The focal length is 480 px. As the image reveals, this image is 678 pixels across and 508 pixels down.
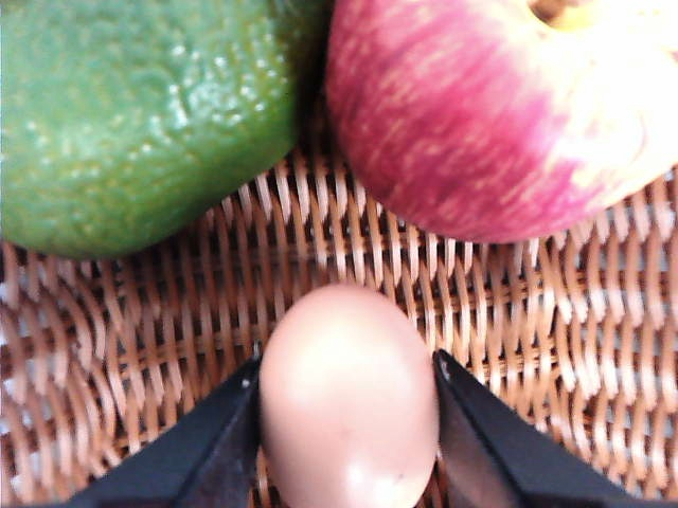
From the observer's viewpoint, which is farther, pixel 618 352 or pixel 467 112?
pixel 618 352

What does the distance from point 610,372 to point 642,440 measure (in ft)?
0.060

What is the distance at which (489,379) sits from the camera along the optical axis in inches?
5.60

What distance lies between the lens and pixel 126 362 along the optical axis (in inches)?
5.22

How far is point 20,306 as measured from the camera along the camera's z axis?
0.367 ft

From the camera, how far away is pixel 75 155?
78 mm

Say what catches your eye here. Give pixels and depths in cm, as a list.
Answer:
- bumpy green fruit (138,116): 7.9 cm
- red-streaked apple (499,105): 6.5 cm
- smooth pale-pink egg (348,397): 10.0 cm

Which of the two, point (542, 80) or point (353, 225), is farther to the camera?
point (353, 225)

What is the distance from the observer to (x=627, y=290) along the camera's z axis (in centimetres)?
12.1

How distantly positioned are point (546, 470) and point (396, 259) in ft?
0.231

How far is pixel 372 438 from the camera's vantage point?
100mm

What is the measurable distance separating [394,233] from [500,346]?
0.153 ft

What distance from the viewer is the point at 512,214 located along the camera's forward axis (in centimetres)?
7.6

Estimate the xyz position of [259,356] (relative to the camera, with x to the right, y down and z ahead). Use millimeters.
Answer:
(-25, 27, 128)

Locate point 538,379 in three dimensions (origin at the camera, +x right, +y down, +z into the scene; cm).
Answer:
(5.6, 3.8, 14.4)

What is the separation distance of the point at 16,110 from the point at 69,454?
0.285 feet

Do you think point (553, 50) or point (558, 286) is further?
point (558, 286)

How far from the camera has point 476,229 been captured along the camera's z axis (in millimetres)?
82
